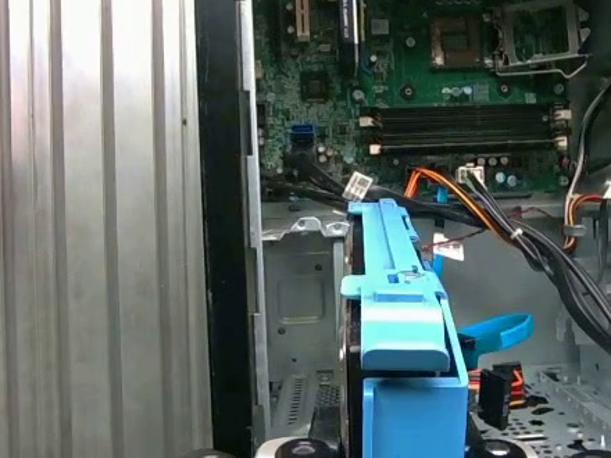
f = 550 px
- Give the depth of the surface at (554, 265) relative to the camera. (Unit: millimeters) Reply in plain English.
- Approximately 342 mm.
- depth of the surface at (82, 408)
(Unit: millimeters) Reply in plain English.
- That's 451 mm.
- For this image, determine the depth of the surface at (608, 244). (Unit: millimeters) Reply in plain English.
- The depth is 359 mm.
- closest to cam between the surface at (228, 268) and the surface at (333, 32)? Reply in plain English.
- Pretty sure it's the surface at (228, 268).
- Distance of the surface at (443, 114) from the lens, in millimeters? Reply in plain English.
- Close to 405 mm.
